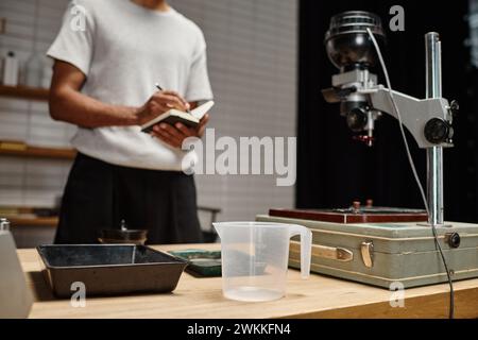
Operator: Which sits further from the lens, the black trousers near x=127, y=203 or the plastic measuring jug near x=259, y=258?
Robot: The black trousers
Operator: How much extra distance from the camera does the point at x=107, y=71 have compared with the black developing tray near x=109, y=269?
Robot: 0.93 m
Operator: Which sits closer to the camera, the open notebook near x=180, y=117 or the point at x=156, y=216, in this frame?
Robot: The open notebook near x=180, y=117
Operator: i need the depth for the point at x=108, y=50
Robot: 2.17 m
